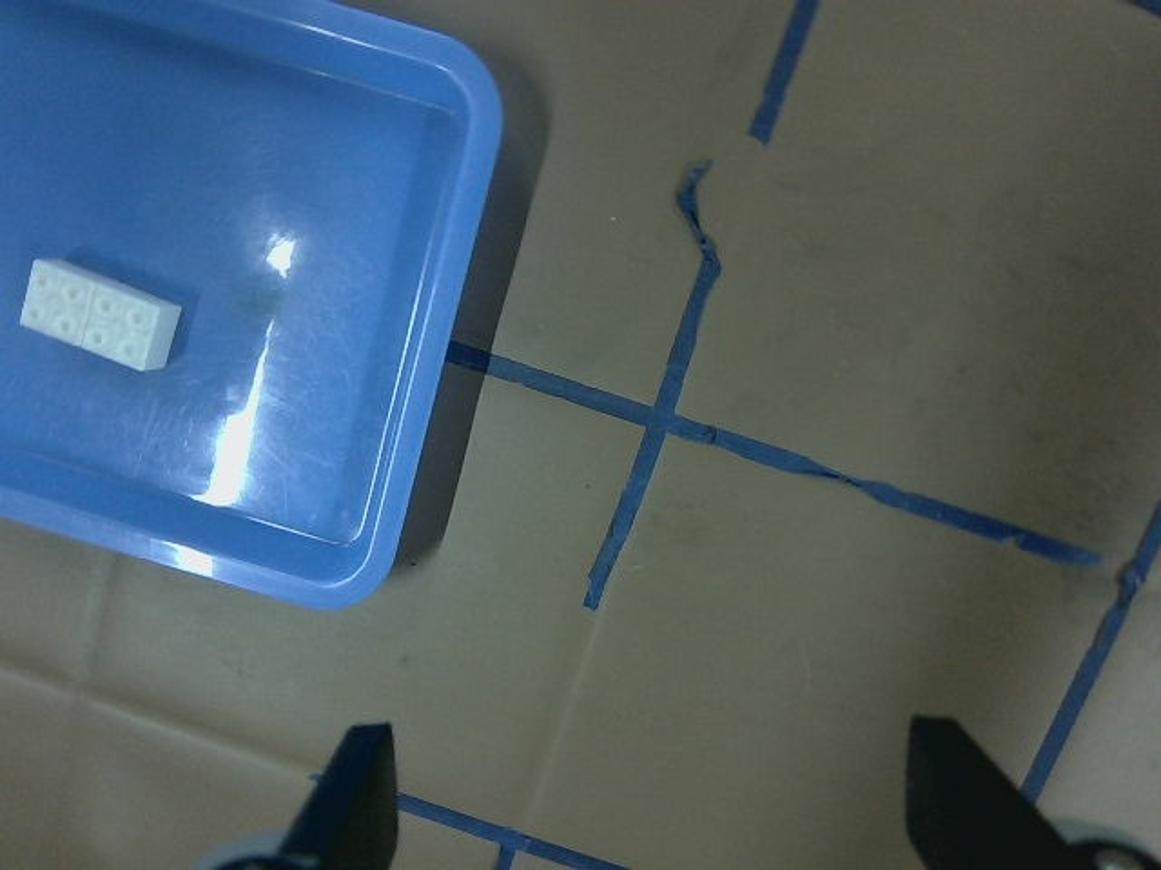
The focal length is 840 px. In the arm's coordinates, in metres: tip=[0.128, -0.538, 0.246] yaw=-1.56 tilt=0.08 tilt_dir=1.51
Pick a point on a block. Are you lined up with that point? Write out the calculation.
Block: at (78, 307)
Going straight down, the gripper lands at: (649, 498)
Error right in the picture: about -0.266 m
Error up in the picture: about 0.098 m
Picture right, in the arm's axes = (cos(yaw), sin(yaw)) = (cos(-1.56), sin(-1.56)) = (0.011, -1.000)
Picture up, in the arm's axes = (-sin(yaw), cos(yaw)) = (1.000, 0.011)
Move = error right * picture right + error up * picture up = -0.266 * (0.011, -1.000) + 0.098 * (1.000, 0.011) = (0.095, 0.267) m
Goal = tip + move = (0.128, -0.538) + (0.095, 0.267) = (0.223, -0.271) m
Length of the move = sqrt(0.095^2 + 0.267^2) = 0.283 m
Lined up (within 0.02 m)? 0.283 >= 0.02, so no
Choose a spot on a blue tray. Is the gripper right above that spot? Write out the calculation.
Blue tray: at (273, 164)
Going straight down, the gripper lands at: (649, 498)
Error right in the picture: about -0.174 m
Error up in the picture: about 0.163 m
Picture right, in the arm's axes = (cos(yaw), sin(yaw)) = (cos(-1.56), sin(-1.56)) = (0.011, -1.000)
Picture up, in the arm's axes = (-sin(yaw), cos(yaw)) = (1.000, 0.011)
Move = error right * picture right + error up * picture up = -0.174 * (0.011, -1.000) + 0.163 * (1.000, 0.011) = (0.161, 0.176) m
Goal = tip + move = (0.128, -0.538) + (0.161, 0.176) = (0.289, -0.362) m
Length of the move = sqrt(0.161^2 + 0.176^2) = 0.239 m
Lined up (within 0.02 m)? 0.239 >= 0.02, so no
